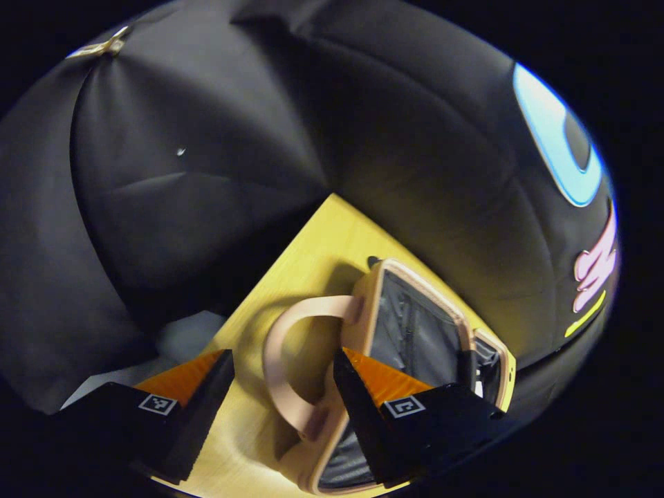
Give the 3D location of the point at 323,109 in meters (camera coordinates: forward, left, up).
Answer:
(0.273, 0.002, 0.234)

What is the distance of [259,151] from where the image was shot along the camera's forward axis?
1.057 ft

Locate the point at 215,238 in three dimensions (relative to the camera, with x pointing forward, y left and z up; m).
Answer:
(0.402, 0.230, 0.024)

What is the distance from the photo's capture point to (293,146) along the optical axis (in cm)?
32.6

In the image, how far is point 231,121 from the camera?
0.858 feet

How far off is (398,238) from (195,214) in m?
0.399

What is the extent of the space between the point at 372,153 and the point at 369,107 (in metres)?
0.087

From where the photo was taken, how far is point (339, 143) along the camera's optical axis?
32.4 centimetres

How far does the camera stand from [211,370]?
9.5 centimetres

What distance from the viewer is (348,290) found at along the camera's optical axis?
1.006 feet

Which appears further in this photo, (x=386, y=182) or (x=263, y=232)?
(x=263, y=232)

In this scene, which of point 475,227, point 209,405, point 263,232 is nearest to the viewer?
point 209,405

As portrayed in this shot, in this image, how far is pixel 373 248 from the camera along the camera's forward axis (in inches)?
15.70

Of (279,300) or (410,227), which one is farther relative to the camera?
(410,227)

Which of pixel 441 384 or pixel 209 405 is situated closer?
pixel 209 405

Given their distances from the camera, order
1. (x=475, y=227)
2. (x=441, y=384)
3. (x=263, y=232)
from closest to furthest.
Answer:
(x=441, y=384) → (x=475, y=227) → (x=263, y=232)

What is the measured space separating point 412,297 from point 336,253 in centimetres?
13.3

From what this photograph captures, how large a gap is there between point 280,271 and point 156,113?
30.8cm

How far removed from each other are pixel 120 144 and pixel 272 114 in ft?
0.754

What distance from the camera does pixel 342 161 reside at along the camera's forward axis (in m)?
0.353

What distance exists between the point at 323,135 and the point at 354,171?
87 millimetres

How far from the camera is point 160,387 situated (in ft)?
0.205

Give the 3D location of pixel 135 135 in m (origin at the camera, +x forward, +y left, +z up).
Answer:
(0.175, 0.254, 0.183)
